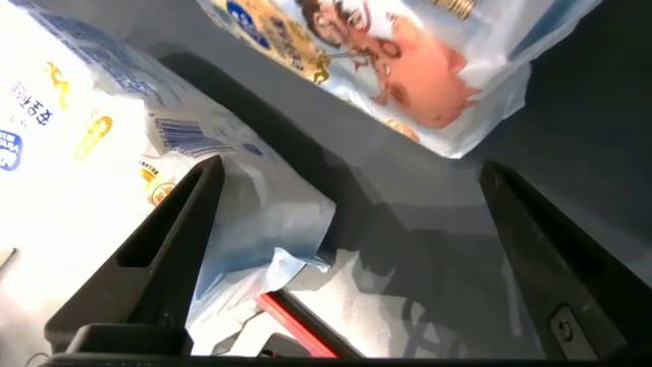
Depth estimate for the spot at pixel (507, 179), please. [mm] I'd estimate 106 mm.
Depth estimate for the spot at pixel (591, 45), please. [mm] I'd estimate 179 mm.
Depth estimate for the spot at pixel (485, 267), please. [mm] I'd estimate 176 mm.
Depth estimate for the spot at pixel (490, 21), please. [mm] I'd estimate 101 mm.
